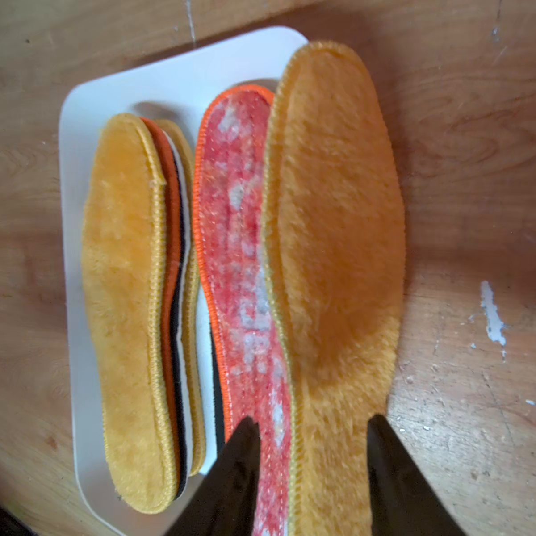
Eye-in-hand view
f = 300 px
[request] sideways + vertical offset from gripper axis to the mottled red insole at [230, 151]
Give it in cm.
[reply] 4.4 centimetres to the left, 6.5 centimetres up
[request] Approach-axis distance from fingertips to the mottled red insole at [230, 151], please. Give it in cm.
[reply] approx. 10.3 centimetres
